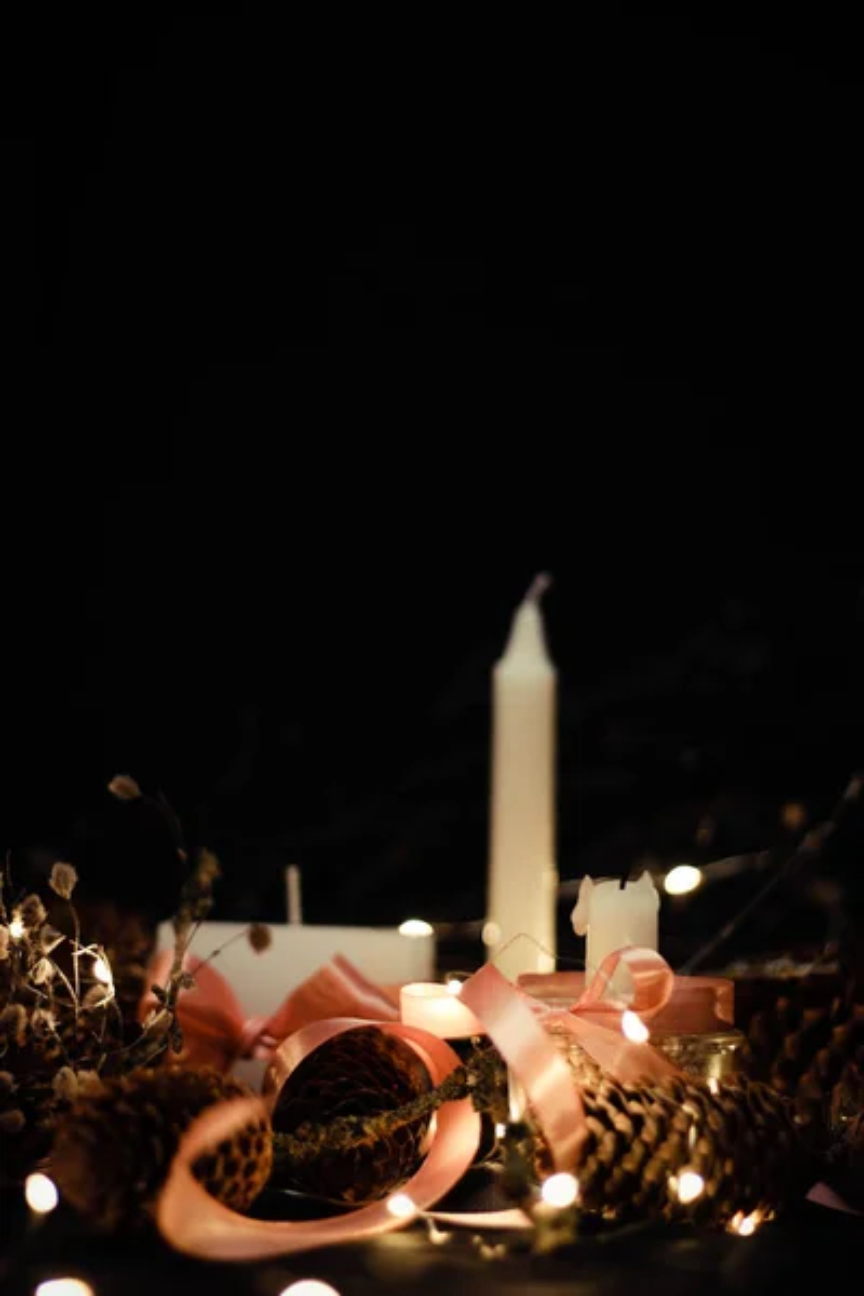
the tall white candle near <523, 798> depth - 926 millimetres
the dried pine cone near <687, 1141> depth estimate - 761 millimetres
distance camera to the surface at <234, 841> - 1237 millimetres
measured depth of the surface at <789, 772> - 1174 millimetres
camera-to-surface at <474, 273> distance - 1236 millimetres
the surface at <588, 780> z distance from camera - 1192 millimetres
